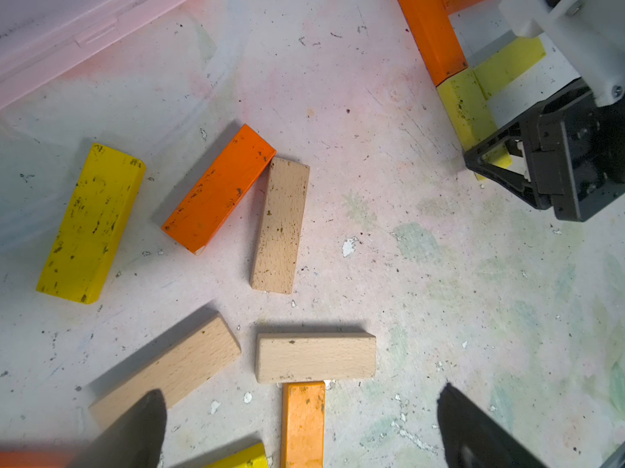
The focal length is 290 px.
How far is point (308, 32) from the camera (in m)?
0.228
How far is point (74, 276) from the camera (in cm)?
17.0
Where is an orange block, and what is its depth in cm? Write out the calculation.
Position in the image: (201, 213)
Edges: (179, 242), (260, 137)
Span in the image = sqrt((260 - 179)**2 + (242 - 137)**2) = 133 px
Actual span ~ 8.6 cm
Depth = focal length * actual span / span in the image = 290 * 8.6 / 133 = 18.8 cm
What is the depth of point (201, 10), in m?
0.208
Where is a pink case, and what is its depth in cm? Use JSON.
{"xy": [4, 19], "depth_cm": 15.4}
